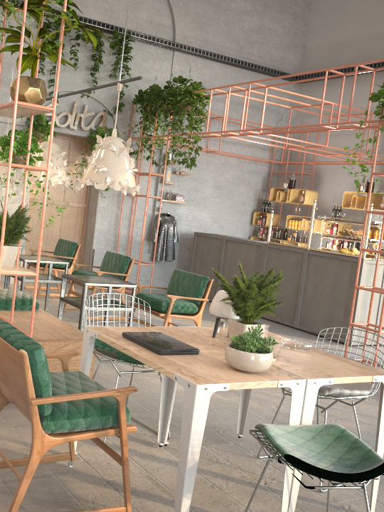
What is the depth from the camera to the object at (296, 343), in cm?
399.8
